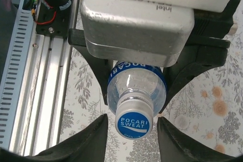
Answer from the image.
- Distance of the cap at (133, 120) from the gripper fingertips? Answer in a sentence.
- Measured from the fingertips, the cap at (133, 120) is 1.0 cm away.
